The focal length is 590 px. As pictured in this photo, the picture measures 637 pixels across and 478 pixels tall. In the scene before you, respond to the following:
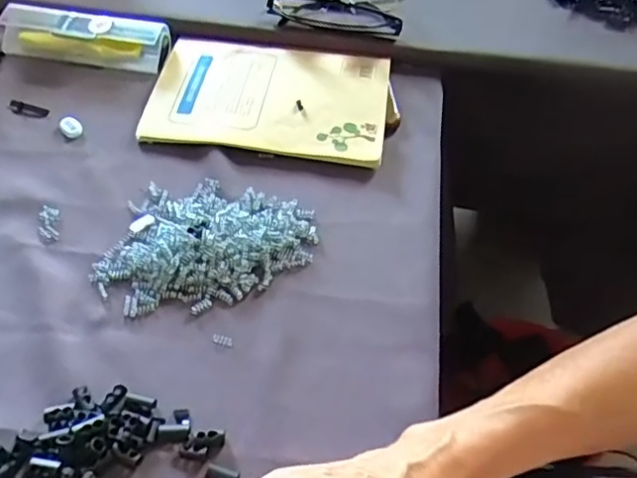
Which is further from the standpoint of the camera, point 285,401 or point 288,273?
point 288,273

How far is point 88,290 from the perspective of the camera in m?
0.419

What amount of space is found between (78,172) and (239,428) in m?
0.253

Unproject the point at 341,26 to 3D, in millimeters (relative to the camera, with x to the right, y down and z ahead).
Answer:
(23, -213, 585)

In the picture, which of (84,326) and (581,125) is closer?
(84,326)

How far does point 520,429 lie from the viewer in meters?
0.312

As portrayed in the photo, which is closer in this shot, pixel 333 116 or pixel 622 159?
pixel 333 116

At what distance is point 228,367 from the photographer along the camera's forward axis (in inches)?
15.19

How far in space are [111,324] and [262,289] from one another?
0.103 meters

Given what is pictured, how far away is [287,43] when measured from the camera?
578 millimetres

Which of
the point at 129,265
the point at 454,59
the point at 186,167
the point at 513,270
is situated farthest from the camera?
the point at 513,270

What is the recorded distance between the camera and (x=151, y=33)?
0.547 m

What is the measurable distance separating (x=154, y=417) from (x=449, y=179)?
0.514 metres

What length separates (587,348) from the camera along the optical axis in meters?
0.355

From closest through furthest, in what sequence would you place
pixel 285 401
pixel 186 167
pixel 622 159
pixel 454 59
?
pixel 285 401 < pixel 186 167 < pixel 454 59 < pixel 622 159

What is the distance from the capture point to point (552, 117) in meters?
0.591

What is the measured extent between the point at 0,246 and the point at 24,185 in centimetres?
5.6

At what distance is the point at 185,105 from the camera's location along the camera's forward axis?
1.712 ft

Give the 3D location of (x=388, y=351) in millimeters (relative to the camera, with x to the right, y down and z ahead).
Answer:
(47, 74, 399)

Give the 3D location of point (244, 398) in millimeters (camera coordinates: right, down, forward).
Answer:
(-46, 98, 375)

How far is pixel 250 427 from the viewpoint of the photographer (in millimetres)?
366

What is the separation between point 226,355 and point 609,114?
1.425 feet
